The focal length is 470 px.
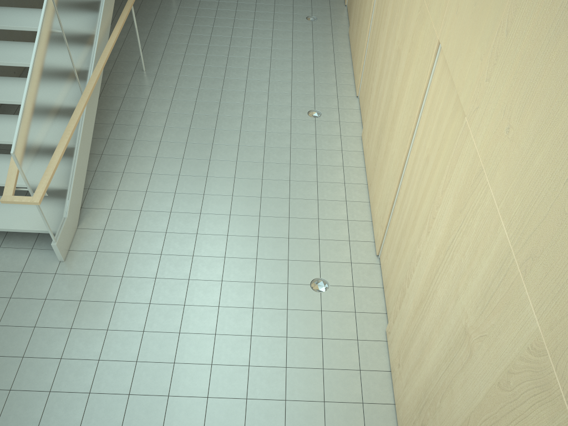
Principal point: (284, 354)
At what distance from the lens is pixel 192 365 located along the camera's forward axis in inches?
160

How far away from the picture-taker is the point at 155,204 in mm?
5189

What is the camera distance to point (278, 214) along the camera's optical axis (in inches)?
204

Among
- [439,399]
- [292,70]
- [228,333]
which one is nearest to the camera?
[439,399]

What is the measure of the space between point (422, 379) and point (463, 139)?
4.92ft

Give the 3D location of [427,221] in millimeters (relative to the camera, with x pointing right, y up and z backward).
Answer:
(996, 924, -3272)

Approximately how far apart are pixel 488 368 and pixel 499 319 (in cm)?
25

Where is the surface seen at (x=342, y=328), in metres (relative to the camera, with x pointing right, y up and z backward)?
(0.54, 0.23, -4.36)

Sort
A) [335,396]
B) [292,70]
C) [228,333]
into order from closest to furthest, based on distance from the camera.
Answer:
[335,396] < [228,333] < [292,70]

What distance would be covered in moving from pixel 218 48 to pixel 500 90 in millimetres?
6387

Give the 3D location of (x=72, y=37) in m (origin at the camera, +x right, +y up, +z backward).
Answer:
(-2.11, 3.15, -4.70)

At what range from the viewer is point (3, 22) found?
5.37m

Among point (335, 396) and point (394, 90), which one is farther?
point (394, 90)

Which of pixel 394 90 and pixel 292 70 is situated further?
pixel 292 70

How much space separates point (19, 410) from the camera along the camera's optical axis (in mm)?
3768

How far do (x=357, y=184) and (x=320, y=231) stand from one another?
0.94 m

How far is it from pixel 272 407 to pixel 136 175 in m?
3.39

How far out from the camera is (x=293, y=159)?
18.9ft

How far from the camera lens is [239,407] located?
3.86m

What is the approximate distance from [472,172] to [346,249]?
2421 mm

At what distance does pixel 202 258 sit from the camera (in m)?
4.77

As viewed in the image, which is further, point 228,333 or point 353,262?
point 353,262

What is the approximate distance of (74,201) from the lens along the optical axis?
4.85 metres
